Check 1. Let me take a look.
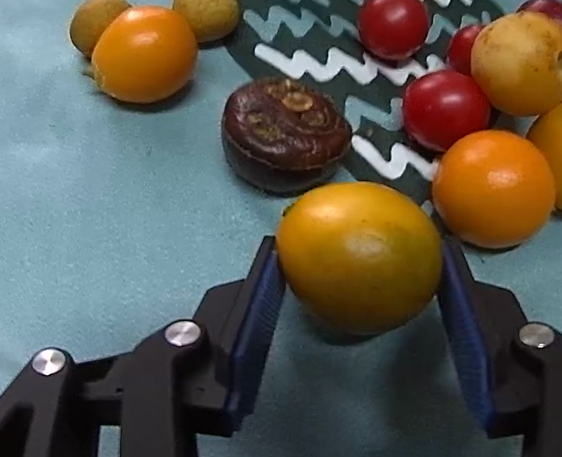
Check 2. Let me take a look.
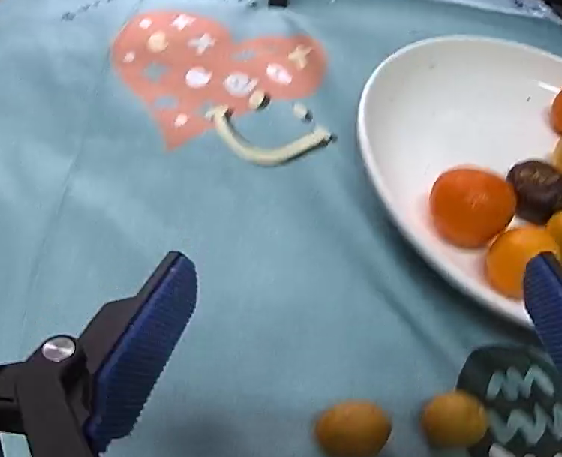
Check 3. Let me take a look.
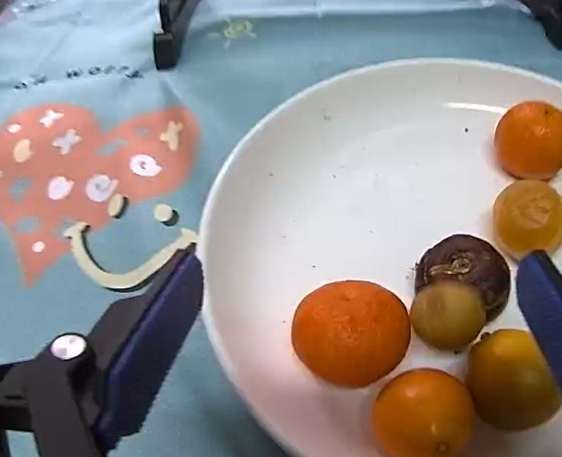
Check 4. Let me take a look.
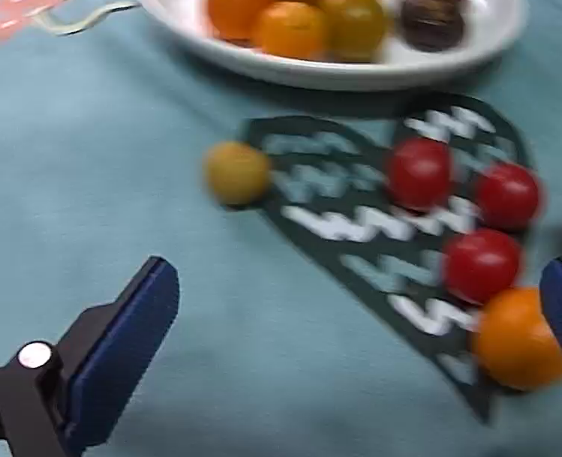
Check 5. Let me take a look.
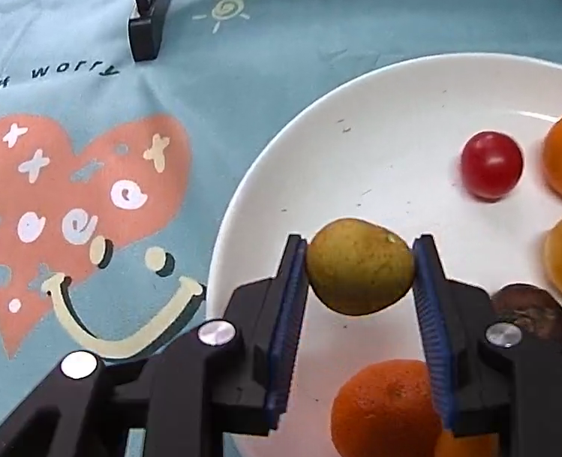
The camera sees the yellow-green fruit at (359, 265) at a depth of 10.7 centimetres.
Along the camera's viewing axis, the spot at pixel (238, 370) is 8.2 centimetres out.
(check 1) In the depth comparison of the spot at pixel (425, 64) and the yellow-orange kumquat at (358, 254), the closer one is the yellow-orange kumquat at (358, 254).
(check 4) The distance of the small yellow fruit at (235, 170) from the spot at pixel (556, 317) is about 12.8 centimetres.
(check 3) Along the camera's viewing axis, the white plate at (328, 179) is 24.8 centimetres out.
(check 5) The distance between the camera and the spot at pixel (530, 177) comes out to 20.6 centimetres.
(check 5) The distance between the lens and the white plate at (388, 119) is 21.8 centimetres.
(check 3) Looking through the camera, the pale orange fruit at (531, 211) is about 18.4 centimetres away.
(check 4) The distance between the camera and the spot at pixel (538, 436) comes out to 13.4 centimetres.
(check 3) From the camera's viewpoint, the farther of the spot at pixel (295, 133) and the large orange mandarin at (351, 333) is the spot at pixel (295, 133).
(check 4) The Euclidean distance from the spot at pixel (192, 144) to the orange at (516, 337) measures 15.8 centimetres.
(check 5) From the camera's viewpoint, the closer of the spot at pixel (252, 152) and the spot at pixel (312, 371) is the spot at pixel (312, 371).
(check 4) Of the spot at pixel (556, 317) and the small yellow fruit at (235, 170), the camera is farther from the small yellow fruit at (235, 170).
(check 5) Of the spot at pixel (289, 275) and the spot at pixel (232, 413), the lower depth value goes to the spot at pixel (232, 413).
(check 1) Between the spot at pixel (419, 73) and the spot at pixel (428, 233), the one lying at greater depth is the spot at pixel (419, 73).
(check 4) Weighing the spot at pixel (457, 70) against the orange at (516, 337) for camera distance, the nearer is the orange at (516, 337).
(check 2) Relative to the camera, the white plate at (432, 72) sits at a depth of 30.5 centimetres.
